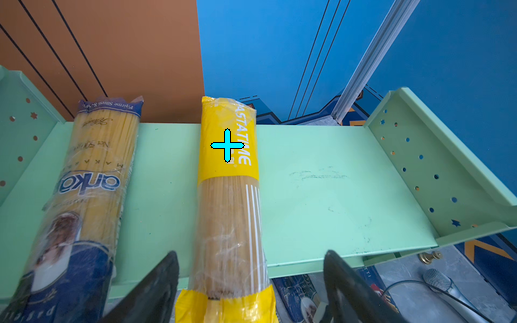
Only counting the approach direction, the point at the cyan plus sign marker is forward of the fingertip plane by 14.7 centimeters.
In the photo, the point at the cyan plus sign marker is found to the left of the gripper.
